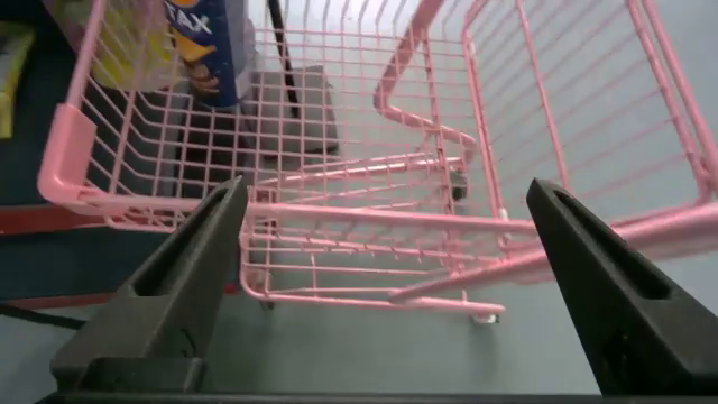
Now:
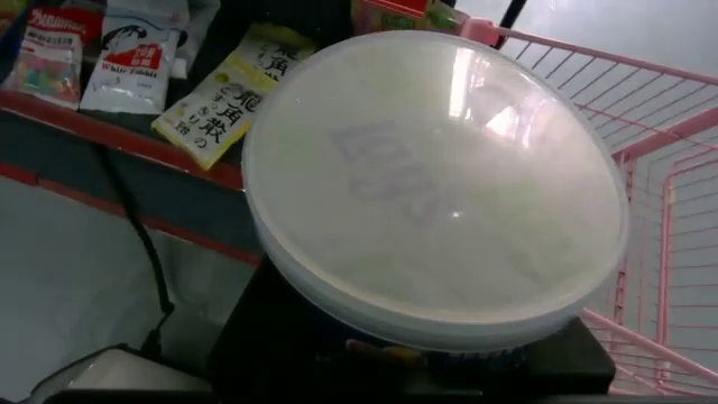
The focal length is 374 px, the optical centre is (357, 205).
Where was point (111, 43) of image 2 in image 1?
out of view
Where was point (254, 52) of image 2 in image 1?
out of view
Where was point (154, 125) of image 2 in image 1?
out of view
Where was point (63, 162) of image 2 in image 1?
out of view
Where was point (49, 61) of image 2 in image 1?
out of view
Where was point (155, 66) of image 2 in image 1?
out of view
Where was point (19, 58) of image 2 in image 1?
out of view
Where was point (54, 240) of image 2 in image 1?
out of view
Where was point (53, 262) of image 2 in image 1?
out of view
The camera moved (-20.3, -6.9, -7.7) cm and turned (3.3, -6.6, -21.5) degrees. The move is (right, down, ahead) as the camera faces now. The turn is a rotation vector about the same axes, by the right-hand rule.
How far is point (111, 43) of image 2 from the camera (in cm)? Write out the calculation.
In image 1: out of view, so can't triangulate
Depth by eye: about 61.7 cm
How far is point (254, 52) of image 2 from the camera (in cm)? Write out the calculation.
In image 1: out of view, so can't triangulate
Depth by eye: about 66.4 cm
